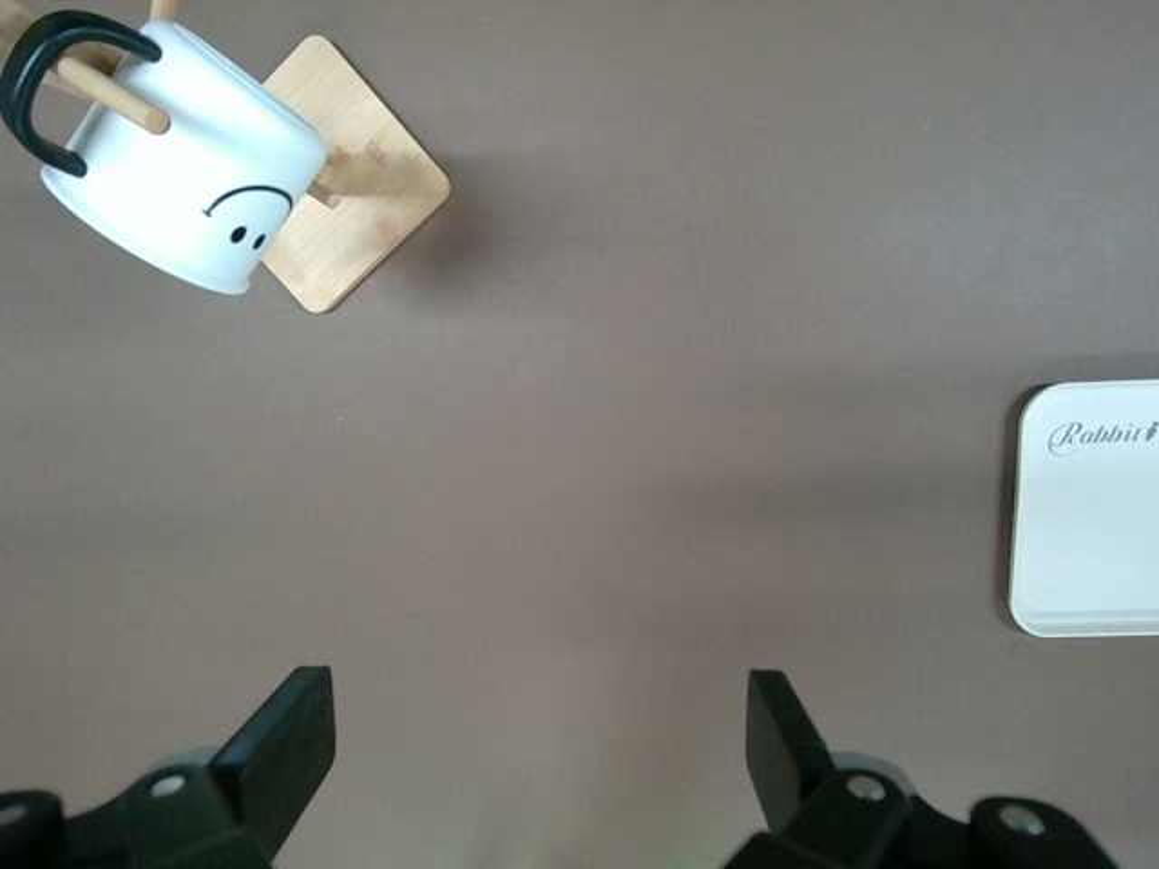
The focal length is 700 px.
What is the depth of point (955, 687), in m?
0.624
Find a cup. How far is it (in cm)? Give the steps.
Location: (194, 198)
Endpoints: (92, 225), (210, 47)
Size in the image = √((210 − 92)² + (225 − 47)²) = 214 px
Real size ≈ 9.2 cm
Depth = focal length × real size ÷ size in the image = 700 × 9.2 ÷ 214 = 30.1 cm
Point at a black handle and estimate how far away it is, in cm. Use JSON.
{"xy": [58, 31], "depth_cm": 26.0}
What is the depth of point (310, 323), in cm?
59.7
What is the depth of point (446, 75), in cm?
55.7
